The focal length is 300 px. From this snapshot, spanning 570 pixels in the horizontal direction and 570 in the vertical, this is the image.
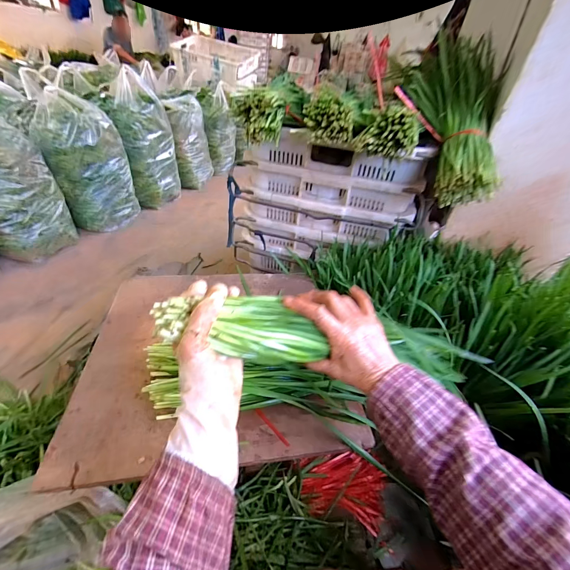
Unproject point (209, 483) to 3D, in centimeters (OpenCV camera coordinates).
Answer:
(-6.3, 16.6, 24.9)

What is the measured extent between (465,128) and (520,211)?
0.744 ft

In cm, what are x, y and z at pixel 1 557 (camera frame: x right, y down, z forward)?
(-41.3, 39.7, 43.2)

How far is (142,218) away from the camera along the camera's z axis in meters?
1.599

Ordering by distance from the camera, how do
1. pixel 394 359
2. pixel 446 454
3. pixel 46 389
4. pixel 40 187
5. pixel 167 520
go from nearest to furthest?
pixel 167 520 → pixel 446 454 → pixel 394 359 → pixel 46 389 → pixel 40 187

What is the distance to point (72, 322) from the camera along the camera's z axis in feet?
3.405

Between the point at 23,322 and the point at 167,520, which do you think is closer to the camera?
the point at 167,520

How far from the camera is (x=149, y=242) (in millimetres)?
1434

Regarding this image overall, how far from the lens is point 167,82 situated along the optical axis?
1.940 metres

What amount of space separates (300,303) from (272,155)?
0.511 metres

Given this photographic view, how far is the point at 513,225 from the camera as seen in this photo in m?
0.675

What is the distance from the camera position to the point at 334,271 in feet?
2.383

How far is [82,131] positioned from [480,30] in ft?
4.585

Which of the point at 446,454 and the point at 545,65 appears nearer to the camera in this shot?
the point at 446,454

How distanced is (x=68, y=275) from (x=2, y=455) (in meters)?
0.850

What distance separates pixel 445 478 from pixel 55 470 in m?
0.446

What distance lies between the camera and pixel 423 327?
0.640 m

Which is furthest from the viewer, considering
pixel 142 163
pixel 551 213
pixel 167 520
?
pixel 142 163

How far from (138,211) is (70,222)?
0.321m

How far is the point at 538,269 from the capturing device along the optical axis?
0.677 m

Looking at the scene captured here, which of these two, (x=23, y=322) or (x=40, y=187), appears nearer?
(x=23, y=322)

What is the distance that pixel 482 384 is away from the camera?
1.926 ft

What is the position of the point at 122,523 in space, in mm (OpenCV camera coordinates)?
(-124, 182, 226)
